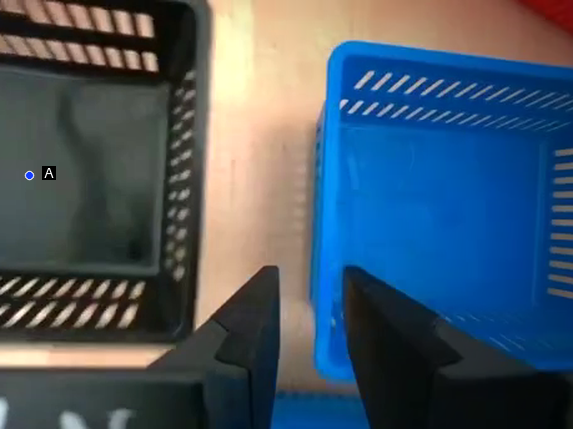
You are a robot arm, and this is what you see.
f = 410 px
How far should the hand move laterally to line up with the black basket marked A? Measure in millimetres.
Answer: left 106 millimetres
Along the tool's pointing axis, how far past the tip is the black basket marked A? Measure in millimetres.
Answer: 64 millimetres
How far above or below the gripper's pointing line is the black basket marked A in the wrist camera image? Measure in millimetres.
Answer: up 18 millimetres
